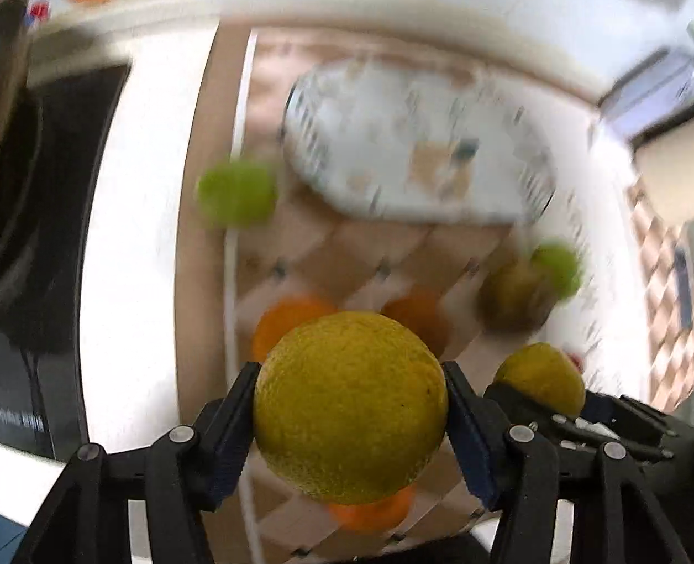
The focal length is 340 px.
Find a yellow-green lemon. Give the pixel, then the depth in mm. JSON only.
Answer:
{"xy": [351, 408], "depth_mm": 79}

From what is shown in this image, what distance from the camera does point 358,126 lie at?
0.959ft

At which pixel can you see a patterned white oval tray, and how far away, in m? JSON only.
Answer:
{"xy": [419, 146], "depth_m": 0.305}

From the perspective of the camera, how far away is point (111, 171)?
0.244m

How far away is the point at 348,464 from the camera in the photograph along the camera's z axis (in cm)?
7.8

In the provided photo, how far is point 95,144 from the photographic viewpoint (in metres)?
0.241

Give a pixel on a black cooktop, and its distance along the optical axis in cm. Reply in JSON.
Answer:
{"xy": [65, 245], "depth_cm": 22.1}

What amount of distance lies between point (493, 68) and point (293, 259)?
0.382 m

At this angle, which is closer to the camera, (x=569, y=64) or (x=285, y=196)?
(x=285, y=196)

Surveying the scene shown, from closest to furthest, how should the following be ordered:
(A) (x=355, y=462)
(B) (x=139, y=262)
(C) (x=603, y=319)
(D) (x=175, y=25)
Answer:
(A) (x=355, y=462) < (B) (x=139, y=262) < (D) (x=175, y=25) < (C) (x=603, y=319)

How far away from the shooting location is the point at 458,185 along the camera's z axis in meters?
0.305

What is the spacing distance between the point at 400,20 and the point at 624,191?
16.78 inches

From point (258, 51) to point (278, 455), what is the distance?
37.1cm

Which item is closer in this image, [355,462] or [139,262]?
[355,462]

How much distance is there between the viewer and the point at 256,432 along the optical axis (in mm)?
90

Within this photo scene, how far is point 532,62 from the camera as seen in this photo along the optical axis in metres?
0.369

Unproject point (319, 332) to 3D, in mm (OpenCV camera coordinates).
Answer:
(-8, 14, 92)

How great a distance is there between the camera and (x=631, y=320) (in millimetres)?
354

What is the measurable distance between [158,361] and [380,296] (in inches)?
7.42

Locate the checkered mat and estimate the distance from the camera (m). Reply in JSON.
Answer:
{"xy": [374, 256], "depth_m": 0.284}

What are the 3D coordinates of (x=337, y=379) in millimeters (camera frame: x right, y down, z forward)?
(-2, 24, 82)
